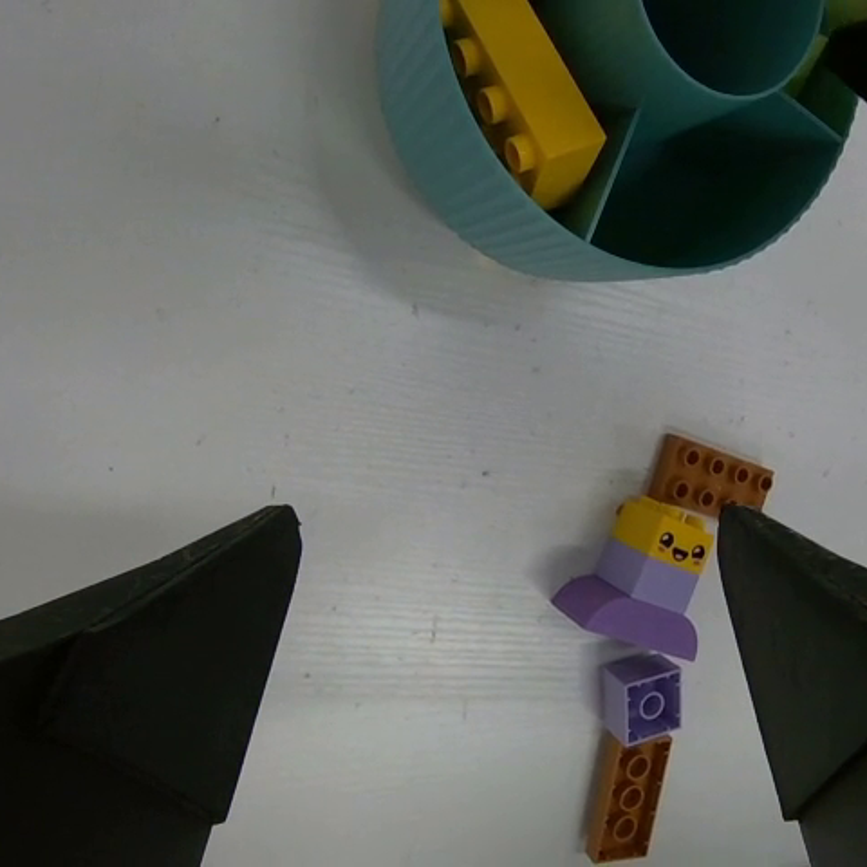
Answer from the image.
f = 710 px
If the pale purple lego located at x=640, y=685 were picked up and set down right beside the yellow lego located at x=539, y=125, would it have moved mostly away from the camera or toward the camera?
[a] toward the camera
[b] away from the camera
[a] toward the camera
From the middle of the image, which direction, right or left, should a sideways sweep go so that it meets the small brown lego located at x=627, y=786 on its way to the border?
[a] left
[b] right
[b] right
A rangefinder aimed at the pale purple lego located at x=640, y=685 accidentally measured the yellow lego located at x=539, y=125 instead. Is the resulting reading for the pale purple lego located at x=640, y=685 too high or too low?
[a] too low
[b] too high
[a] too low
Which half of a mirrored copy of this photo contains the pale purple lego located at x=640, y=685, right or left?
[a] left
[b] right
[a] left
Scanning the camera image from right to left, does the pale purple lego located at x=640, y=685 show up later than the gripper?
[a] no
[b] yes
[a] no
